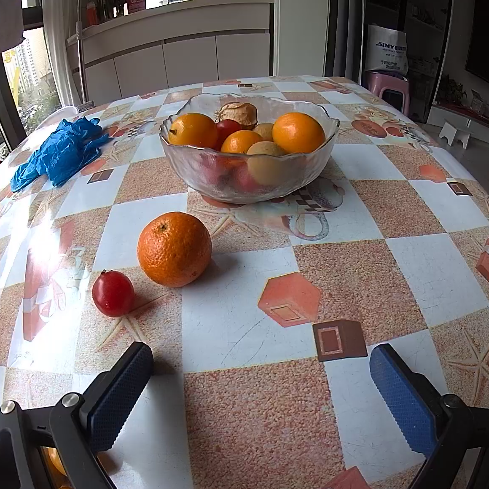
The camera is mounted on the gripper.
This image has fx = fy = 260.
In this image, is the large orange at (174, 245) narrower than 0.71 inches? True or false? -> false
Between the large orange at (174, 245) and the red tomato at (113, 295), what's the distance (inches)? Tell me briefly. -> Roughly 1.6 inches in a straight line.
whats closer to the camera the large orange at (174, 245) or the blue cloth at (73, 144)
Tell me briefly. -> The large orange.
